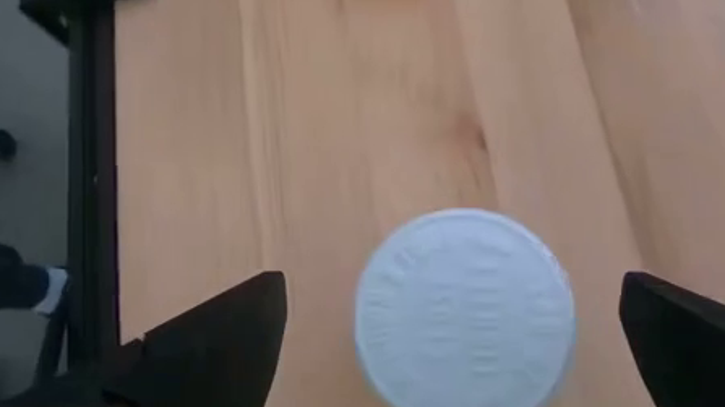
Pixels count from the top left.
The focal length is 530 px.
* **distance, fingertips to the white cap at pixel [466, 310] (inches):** 0.4
